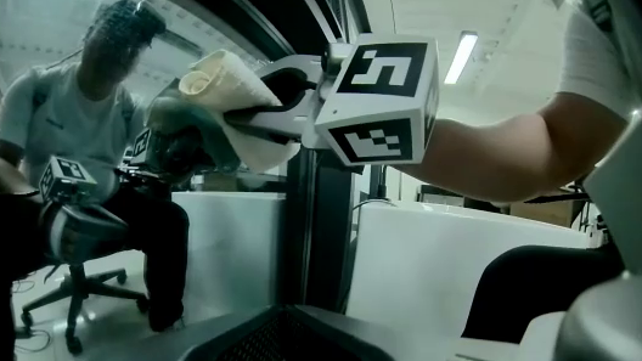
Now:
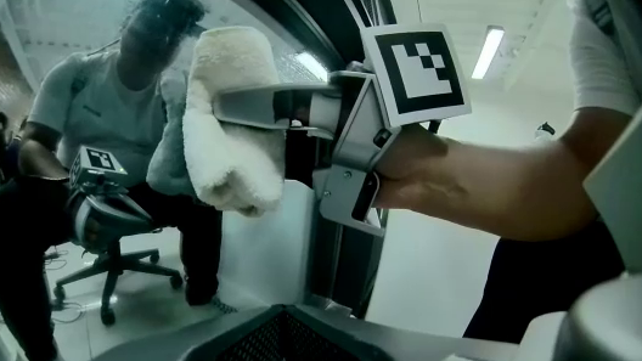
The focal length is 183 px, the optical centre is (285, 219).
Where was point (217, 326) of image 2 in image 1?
on the gripper
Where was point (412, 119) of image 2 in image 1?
moved
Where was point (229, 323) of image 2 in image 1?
on the gripper
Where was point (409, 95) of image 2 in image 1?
moved
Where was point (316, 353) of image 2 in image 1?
on the gripper
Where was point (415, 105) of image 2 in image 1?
moved
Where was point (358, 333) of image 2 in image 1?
on the gripper
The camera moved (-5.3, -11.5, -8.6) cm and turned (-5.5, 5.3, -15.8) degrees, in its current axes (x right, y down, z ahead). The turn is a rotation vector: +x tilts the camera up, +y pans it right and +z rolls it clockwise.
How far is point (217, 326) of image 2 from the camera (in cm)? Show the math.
Match in image 1: it moves with the camera, so can't triangulate
Depth ≈ 7.5 cm
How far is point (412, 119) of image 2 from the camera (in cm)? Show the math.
Match in image 1: it moved, so can't triangulate
Depth ≈ 8.8 cm
